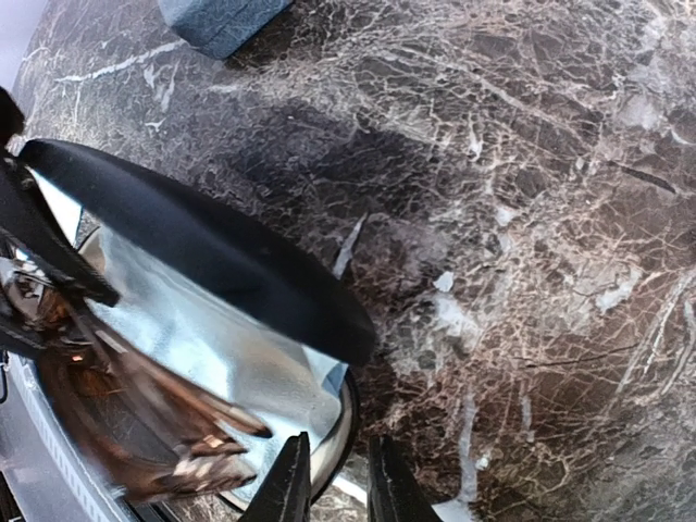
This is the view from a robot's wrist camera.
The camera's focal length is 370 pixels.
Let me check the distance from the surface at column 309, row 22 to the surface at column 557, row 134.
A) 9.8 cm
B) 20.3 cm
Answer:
A
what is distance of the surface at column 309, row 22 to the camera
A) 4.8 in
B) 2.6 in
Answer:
A
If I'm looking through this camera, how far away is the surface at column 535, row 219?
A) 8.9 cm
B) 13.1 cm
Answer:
A
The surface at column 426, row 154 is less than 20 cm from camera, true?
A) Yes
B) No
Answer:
A
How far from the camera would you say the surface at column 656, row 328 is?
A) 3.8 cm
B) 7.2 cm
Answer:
B
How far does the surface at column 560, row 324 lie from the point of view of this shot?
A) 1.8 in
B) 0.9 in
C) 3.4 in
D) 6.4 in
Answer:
C
